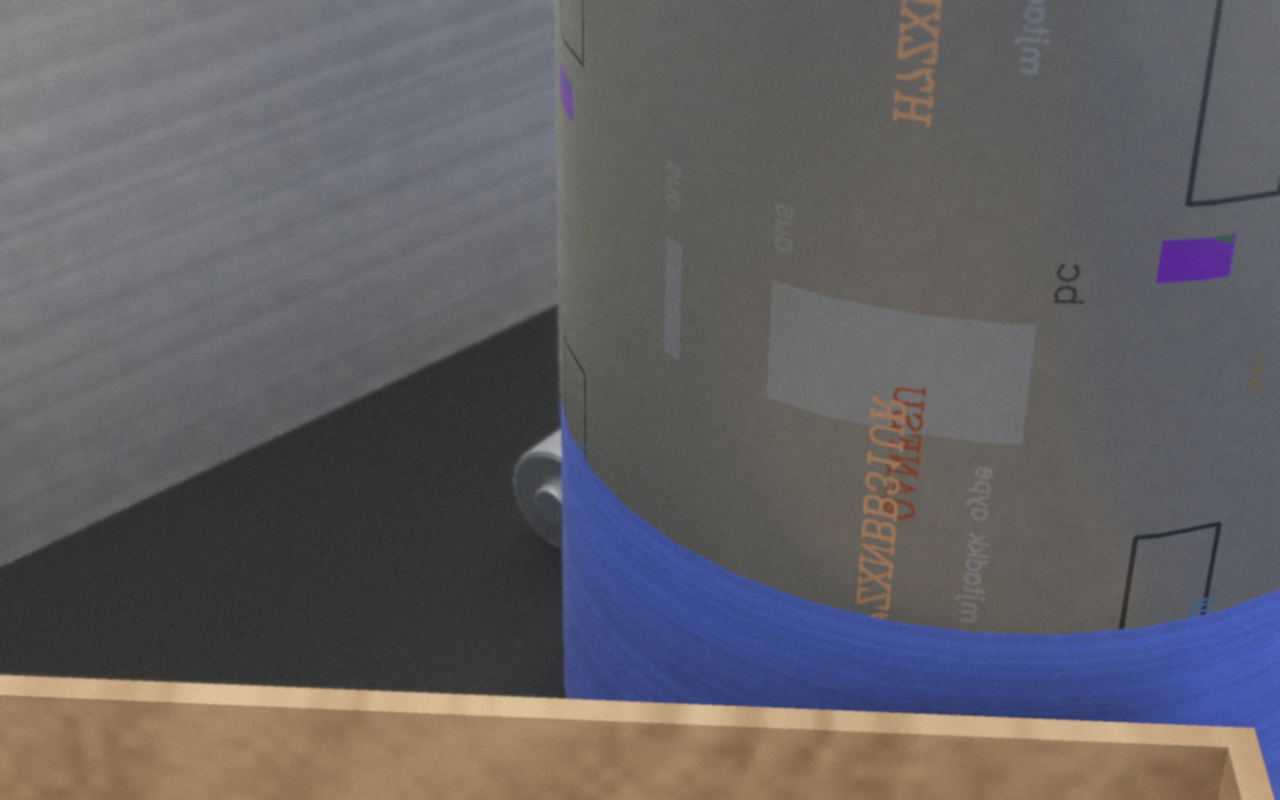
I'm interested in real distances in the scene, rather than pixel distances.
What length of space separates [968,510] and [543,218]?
142 millimetres

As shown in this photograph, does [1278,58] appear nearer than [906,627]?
Yes

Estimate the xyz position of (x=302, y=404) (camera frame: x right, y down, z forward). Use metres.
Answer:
(-0.046, 0.001, 0.298)

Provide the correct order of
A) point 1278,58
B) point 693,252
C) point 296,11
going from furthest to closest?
point 296,11 > point 693,252 > point 1278,58

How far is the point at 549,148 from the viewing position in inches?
12.38

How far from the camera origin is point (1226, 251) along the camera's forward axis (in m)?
0.177

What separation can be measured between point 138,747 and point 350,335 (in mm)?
111

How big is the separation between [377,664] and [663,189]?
0.289 ft

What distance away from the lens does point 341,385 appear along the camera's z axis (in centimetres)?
30.2

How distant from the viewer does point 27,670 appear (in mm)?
253

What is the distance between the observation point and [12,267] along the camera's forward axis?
25.5 cm

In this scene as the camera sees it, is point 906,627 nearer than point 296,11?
Yes

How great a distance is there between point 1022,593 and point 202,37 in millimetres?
127

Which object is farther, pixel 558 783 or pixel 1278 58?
pixel 558 783

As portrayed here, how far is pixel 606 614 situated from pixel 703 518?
1.01 inches

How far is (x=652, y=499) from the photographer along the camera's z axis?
0.208m

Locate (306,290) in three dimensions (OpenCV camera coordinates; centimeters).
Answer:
(-4.5, -1.5, 29.0)

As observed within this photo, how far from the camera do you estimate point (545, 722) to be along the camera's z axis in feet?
0.631

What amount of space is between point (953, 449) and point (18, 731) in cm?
8.8

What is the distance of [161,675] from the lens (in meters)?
0.253

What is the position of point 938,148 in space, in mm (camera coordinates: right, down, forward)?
(24, -20, 172)

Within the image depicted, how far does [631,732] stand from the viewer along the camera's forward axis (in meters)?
0.192

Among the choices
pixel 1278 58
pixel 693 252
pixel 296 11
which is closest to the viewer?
pixel 1278 58
